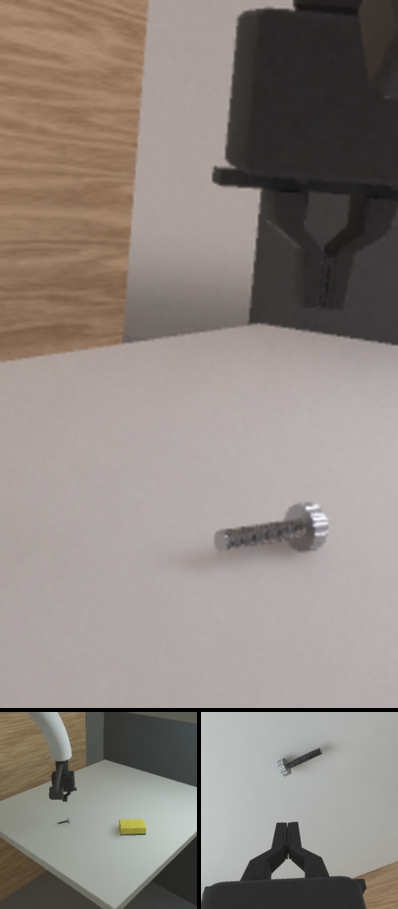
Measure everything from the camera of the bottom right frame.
Operator: Find the depth of pixel 294,769. Answer in mm. Leave out the unit.
Robot: 218
Operator: So how far away from us is pixel 385,854 in this picture? Answer in mm. Leave out the unit.
Robot: 381
Operator: Figure out the depth difference between pixel 388,872 and the closer pixel 330,793
Answer in mm. Leave out the unit.
Robot: 331
Operator: Which is further into the scene, pixel 368,841 or the bolt at 287,766?
Robot: pixel 368,841
Operator: Say how much deeper pixel 288,798 sits than pixel 261,714. Answer in mm. Leave out the unit.
Robot: 83
